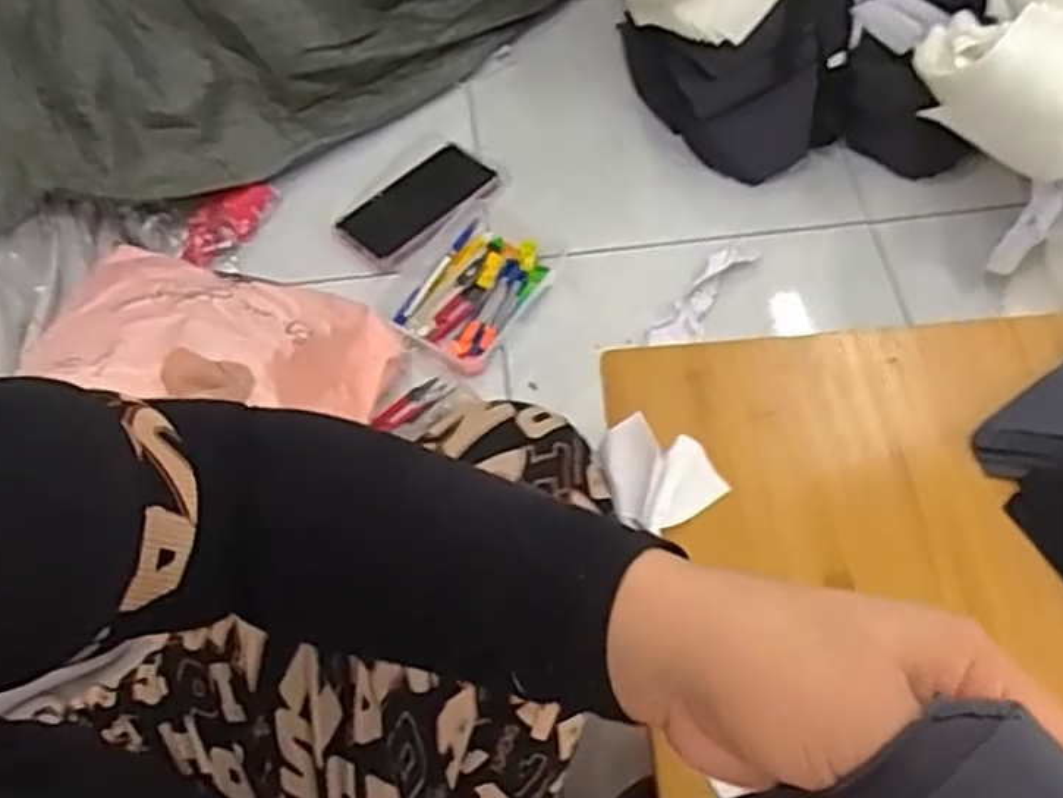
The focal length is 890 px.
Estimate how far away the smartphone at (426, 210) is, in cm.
91.7
